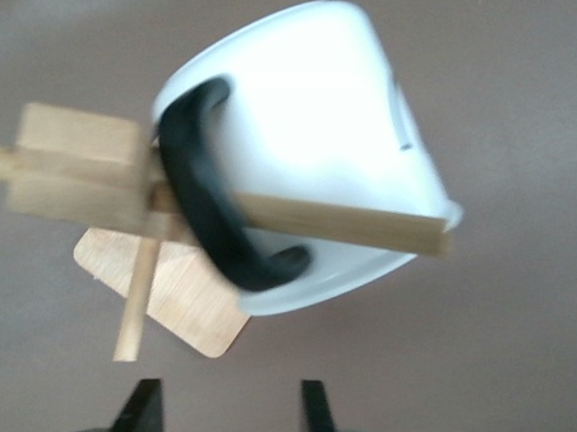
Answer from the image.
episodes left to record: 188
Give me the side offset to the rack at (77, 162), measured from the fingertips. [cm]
3.1 cm left
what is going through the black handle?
a wooden peg
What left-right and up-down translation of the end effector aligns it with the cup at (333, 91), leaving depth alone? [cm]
3.4 cm right; 11.0 cm up
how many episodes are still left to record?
188 episodes
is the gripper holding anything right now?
no, nothing between its fingers
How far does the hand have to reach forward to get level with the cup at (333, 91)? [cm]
0.7 cm
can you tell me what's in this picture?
a white mug with a black handle hangs on a wooden peg stand with a flat wooden base, over a plain brownish-grey surface, with two dark gripper tips at the bottom edge.
